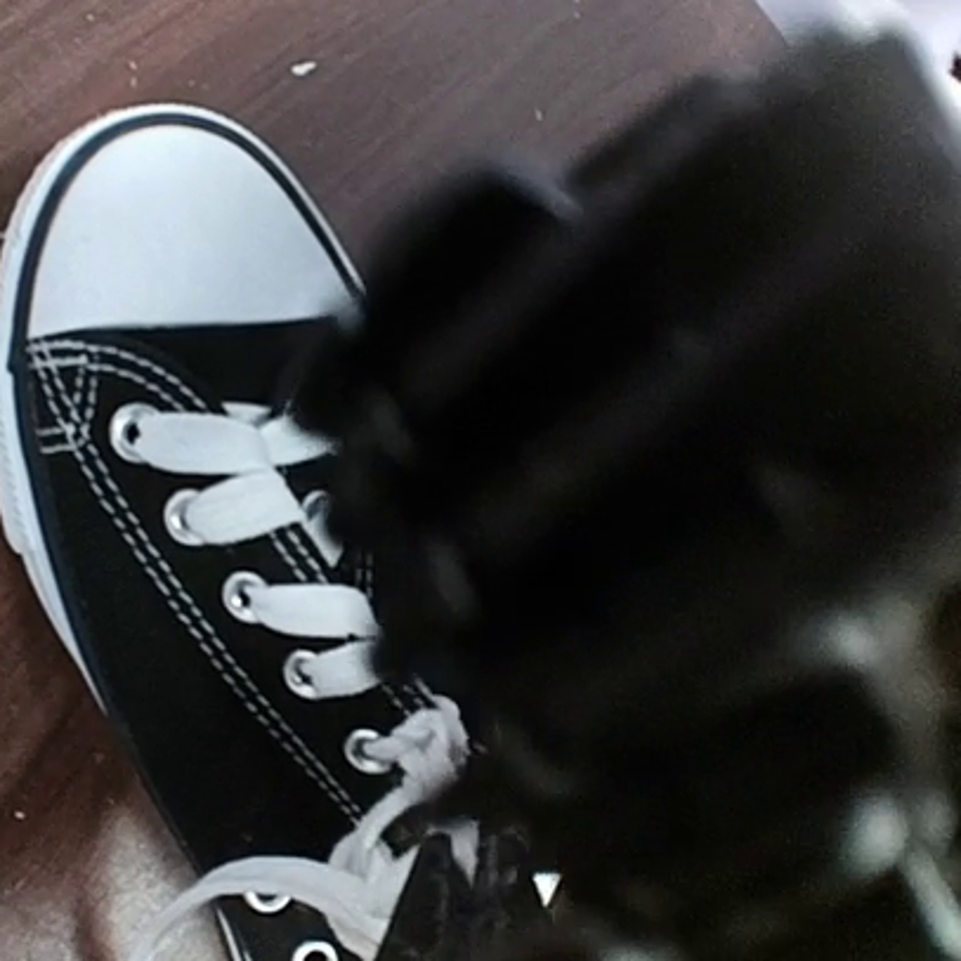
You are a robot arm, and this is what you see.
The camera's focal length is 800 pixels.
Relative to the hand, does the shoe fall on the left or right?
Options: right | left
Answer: left
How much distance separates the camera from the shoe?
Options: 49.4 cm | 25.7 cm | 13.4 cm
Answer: 13.4 cm
